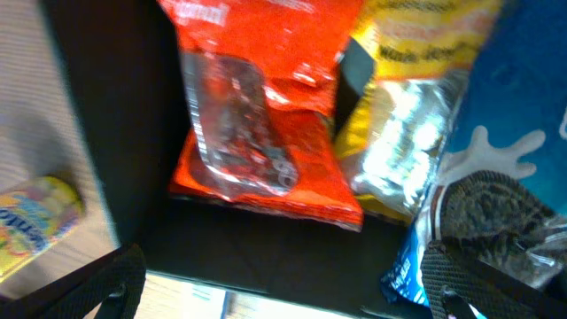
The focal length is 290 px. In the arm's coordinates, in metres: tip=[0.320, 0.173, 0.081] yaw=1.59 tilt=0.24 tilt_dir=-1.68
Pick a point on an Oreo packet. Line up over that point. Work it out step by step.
Oreo packet: at (494, 206)
Where the gripper would land: (304, 195)
Gap right in the image ≈ 0.063 m
Gap up in the image ≈ 0.021 m (as if seen from straight overhead; perspective puts the point's pixel below the landing spot)
Image right, in the arm's axes = (cos(yaw), sin(yaw)) = (cos(1.59), sin(1.59)) = (-0.019, 1.000)
Image up, in the arm's axes = (-sin(yaw), cos(yaw)) = (-1.000, -0.019)
Move = gap right · image right + gap up · image up = 0.063 · (-0.019, 1.000) + 0.021 · (-1.000, -0.019) = (-0.022, 0.063) m
New position = tip + move = (0.320, 0.173) + (-0.022, 0.063) = (0.298, 0.236) m
Distance to move = √((-0.022)² + 0.063²) = 0.067 m
Lined up before the move (within 0.02 m)? 0.067 ≥ 0.02, so no
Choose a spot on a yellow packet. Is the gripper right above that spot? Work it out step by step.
Yellow packet: at (40, 204)
Where the gripper would land: (304, 195)
Gap right in the image ≈ -0.213 m
Gap up in the image ≈ -0.053 m
Image right, in the arm's axes = (cos(yaw), sin(yaw)) = (cos(1.59), sin(1.59)) = (-0.019, 1.000)
Image up, in the arm's axes = (-sin(yaw), cos(yaw)) = (-1.000, -0.019)
Move = gap right · image right + gap up · image up = -0.213 · (-0.019, 1.000) + (-0.053) · (-1.000, -0.019) = (0.057, -0.212) m
New position = tip + move = (0.320, 0.173) + (0.057, -0.212) = (0.377, -0.039) m
Distance to move = √(0.057² + (-0.212)²) = 0.220 m
Lined up (within 0.02 m)? 0.220 ≥ 0.02, so no
